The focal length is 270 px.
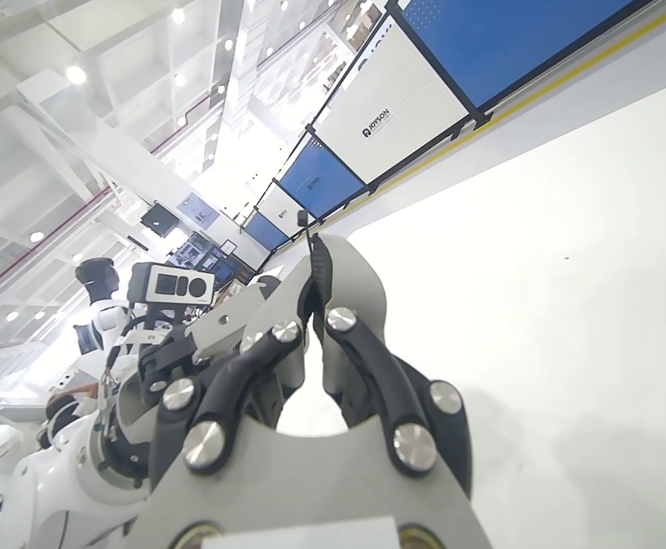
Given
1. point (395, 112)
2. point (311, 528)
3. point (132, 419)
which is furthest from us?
point (395, 112)

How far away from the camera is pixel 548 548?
161mm

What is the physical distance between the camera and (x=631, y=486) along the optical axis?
0.492 feet

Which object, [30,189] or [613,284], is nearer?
[613,284]

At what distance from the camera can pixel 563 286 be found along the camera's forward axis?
237 millimetres

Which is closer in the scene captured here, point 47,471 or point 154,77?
point 47,471

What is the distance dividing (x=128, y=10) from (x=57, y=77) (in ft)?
3.62

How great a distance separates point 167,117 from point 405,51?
4170mm

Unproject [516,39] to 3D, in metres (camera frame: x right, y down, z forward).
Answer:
(1.147, -1.474, 1.568)

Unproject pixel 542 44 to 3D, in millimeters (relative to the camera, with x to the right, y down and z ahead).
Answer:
(1280, -1410, 1539)

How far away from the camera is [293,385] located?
0.10 meters

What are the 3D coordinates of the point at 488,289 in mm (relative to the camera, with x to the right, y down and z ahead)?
(170, 14, 297)

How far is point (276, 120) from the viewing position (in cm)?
547.6

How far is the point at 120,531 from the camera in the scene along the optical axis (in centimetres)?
23.1

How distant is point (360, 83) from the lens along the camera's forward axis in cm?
227.4

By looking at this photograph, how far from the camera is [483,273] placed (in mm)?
316

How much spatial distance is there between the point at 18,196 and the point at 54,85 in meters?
1.84

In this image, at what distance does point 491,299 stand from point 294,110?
645.3 centimetres

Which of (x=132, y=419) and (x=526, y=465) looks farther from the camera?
(x=526, y=465)

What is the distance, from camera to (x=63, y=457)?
0.644 feet

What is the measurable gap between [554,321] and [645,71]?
6.060ft

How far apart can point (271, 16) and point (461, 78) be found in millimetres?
4658

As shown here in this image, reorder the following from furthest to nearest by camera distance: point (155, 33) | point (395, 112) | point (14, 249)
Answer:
1. point (14, 249)
2. point (155, 33)
3. point (395, 112)
